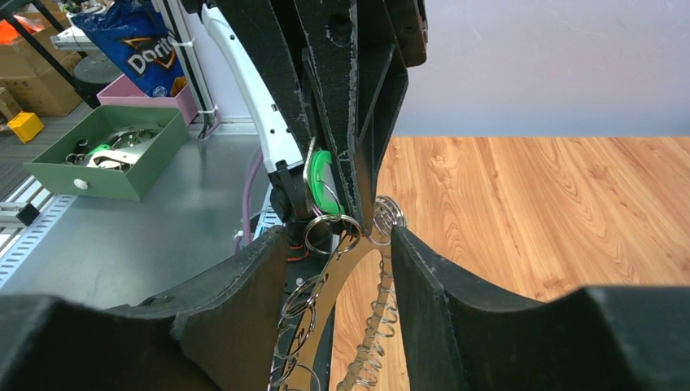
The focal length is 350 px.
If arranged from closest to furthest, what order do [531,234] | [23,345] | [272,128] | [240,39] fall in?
[23,345] < [240,39] < [272,128] < [531,234]

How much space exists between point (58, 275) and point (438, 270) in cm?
58.9

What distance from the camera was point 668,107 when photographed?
0.66 m

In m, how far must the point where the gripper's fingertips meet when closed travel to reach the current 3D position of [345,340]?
0.31

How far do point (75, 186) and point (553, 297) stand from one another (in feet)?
2.45

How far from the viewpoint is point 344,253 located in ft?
0.48

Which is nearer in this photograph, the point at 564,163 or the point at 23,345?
the point at 23,345

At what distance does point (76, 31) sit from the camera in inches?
40.77

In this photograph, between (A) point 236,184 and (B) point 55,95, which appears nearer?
(A) point 236,184

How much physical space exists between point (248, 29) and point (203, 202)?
0.51 m

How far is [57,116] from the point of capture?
2411 millimetres

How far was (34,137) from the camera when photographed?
7.461 feet

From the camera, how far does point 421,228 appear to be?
525 millimetres

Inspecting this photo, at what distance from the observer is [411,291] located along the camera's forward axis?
4.03 inches

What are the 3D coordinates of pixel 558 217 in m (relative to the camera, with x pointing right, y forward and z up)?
(0.331, 0.529, -0.036)

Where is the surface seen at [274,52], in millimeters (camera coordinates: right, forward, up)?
(-22, 117, 47)

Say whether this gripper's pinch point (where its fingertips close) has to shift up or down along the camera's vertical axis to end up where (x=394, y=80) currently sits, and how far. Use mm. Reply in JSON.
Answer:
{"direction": "up", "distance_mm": 70}

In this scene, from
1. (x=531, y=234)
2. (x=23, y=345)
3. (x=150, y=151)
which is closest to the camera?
(x=23, y=345)

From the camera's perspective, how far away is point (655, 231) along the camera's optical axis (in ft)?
1.64

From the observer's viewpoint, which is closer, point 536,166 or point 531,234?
point 531,234

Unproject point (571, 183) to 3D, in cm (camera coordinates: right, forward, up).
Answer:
(38.3, 57.6, 1.6)

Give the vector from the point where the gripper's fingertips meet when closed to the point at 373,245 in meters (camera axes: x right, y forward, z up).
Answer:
(0.020, 0.003, -0.005)

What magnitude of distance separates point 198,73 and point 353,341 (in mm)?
559

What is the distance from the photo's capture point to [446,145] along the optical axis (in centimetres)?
66.5

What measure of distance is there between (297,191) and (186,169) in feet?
1.10

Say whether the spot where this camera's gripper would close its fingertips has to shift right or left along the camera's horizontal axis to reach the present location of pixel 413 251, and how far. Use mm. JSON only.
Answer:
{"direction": "right", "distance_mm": 28}

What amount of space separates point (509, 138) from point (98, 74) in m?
1.54
